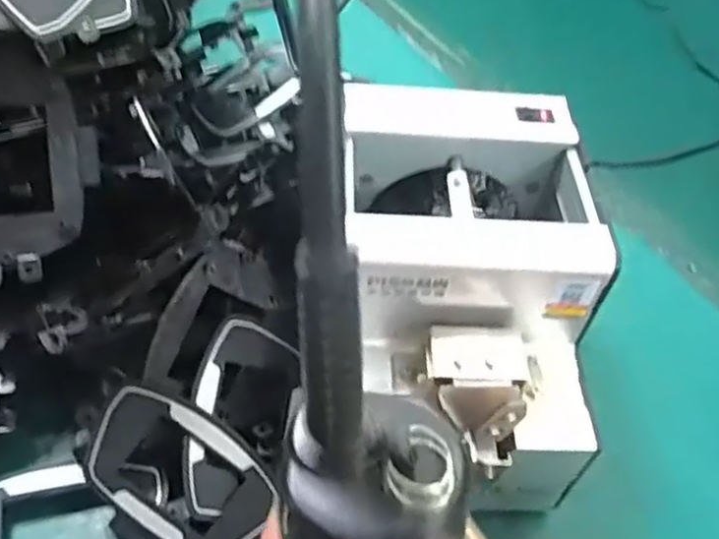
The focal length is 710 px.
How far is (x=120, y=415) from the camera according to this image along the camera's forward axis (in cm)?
35.3

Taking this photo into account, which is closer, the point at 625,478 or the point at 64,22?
the point at 64,22

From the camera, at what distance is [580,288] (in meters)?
0.33

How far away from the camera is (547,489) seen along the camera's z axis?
0.36m

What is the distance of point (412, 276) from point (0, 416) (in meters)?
0.22

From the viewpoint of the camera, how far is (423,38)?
68.0 cm

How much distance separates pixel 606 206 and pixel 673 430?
7.38 inches

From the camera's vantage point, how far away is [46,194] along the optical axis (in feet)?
1.13

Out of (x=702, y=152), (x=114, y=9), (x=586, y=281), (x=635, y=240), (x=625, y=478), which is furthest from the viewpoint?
(x=702, y=152)

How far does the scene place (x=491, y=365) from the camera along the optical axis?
324 millimetres

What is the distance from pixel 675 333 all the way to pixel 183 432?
321 millimetres

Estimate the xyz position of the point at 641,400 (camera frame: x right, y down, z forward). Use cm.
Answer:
(18.0, 8.4, 45.4)

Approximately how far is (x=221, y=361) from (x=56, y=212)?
0.365ft

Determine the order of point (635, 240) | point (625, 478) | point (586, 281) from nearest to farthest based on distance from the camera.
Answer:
point (586, 281), point (625, 478), point (635, 240)

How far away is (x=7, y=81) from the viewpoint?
0.34m

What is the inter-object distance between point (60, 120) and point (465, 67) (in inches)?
16.55

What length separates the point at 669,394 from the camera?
45.5 centimetres

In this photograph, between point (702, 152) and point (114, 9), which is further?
point (702, 152)

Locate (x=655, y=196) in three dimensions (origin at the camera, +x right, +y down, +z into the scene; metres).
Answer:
(0.240, -0.059, 0.577)

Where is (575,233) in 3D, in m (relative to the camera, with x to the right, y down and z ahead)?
(0.101, -0.017, 0.332)

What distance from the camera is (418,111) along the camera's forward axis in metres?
0.38

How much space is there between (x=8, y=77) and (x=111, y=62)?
0.176 ft

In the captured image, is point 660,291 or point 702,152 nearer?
point 660,291
